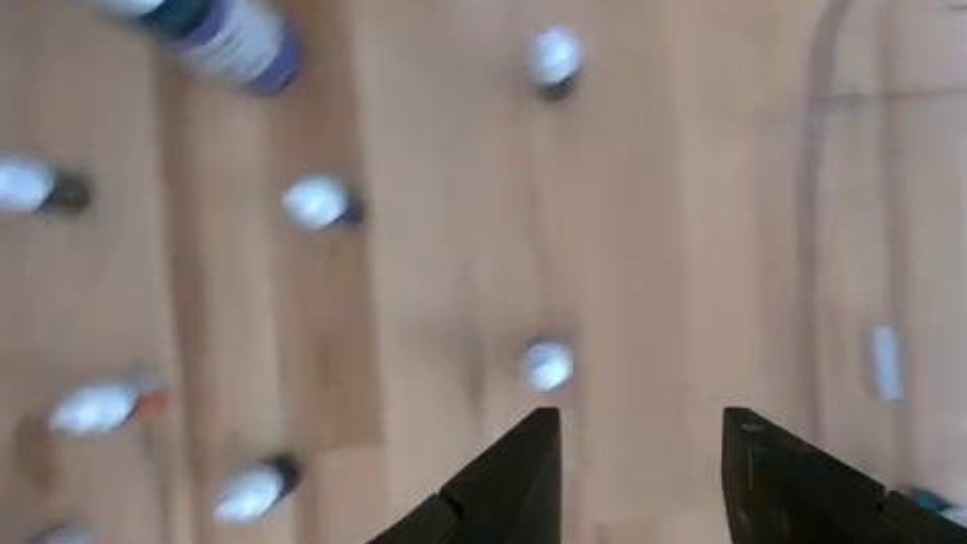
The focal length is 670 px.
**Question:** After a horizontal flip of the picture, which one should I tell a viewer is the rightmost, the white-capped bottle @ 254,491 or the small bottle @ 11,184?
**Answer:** the small bottle

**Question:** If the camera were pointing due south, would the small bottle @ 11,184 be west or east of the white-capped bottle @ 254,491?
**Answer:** east

